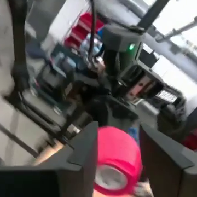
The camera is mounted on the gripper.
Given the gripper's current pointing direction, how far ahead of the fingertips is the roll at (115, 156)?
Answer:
1.4 inches.
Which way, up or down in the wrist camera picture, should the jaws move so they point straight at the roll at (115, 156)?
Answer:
Down.
